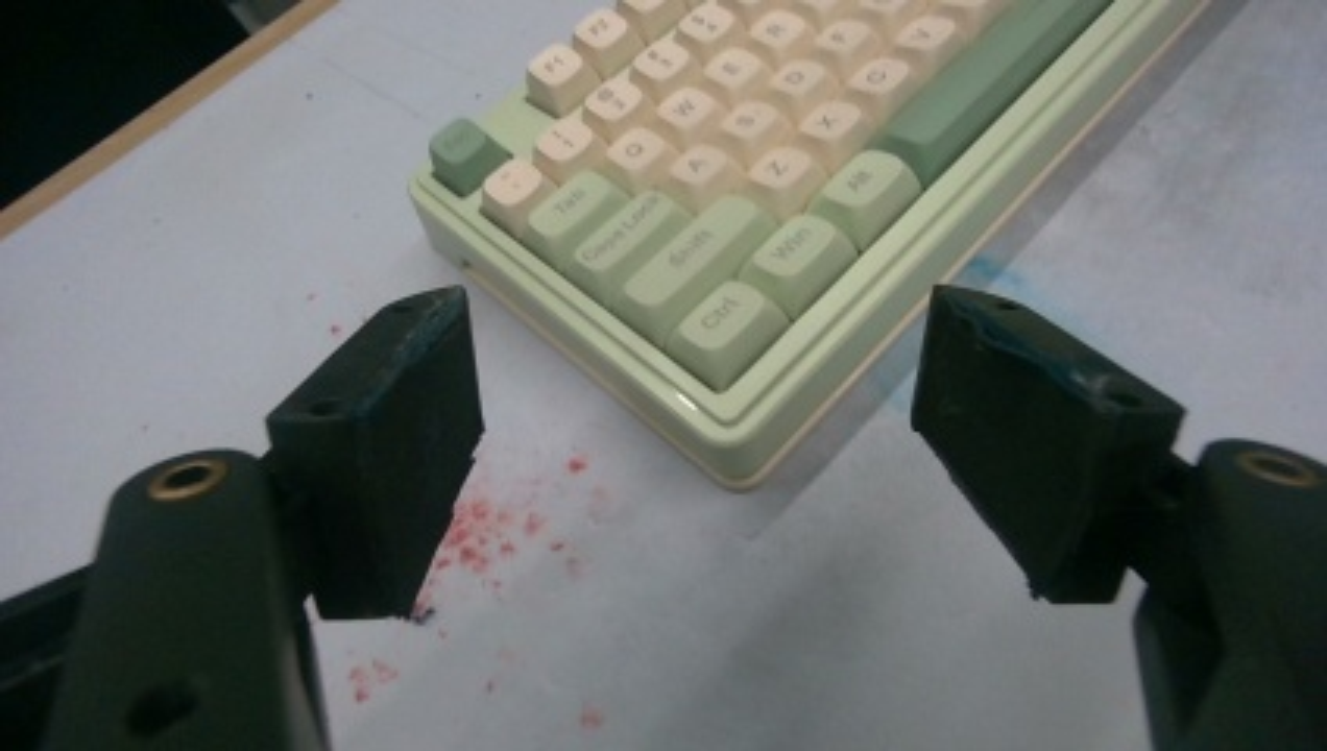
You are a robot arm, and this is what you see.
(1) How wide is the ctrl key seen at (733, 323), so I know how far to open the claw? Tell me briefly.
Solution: Just about 0.9 in.
